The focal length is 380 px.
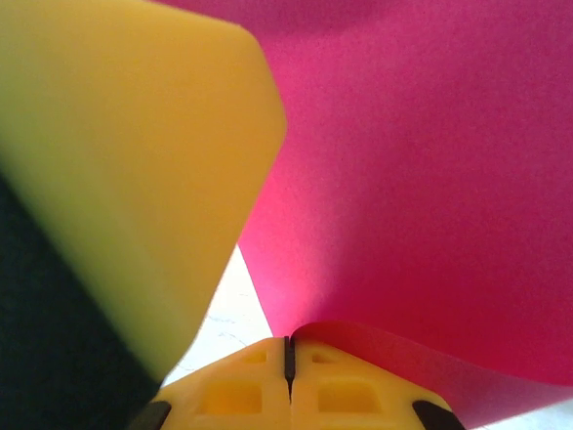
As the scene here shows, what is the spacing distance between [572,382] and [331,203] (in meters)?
0.046

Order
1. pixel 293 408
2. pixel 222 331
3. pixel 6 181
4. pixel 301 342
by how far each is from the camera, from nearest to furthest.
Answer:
pixel 6 181, pixel 293 408, pixel 301 342, pixel 222 331

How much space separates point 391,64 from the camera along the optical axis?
0.058m

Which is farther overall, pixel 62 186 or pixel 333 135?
pixel 333 135

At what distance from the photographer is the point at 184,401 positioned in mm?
63

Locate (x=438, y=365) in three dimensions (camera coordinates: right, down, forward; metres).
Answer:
(0.027, 0.027, 0.068)

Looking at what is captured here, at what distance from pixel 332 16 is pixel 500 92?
1.12 inches

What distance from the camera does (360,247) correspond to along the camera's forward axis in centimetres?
7.1

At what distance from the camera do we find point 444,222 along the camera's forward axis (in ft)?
0.196

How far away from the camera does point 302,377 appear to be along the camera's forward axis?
0.070 meters

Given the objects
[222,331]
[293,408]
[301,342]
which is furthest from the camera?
[222,331]

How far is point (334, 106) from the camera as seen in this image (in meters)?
0.066

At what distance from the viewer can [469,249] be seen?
59 millimetres

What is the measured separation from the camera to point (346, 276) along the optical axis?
0.247 ft

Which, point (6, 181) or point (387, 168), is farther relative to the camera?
point (387, 168)

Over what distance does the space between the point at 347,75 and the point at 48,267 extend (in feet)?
0.172

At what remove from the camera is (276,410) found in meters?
0.060

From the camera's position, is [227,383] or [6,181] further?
[227,383]

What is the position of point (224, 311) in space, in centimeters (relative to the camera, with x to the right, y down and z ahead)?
(-2.3, 3.6, 14.2)

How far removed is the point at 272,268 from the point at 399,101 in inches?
1.90

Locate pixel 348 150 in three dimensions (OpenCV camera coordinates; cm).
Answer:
(1.1, -1.1, 6.6)

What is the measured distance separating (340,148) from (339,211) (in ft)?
0.038

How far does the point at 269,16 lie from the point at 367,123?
27 mm
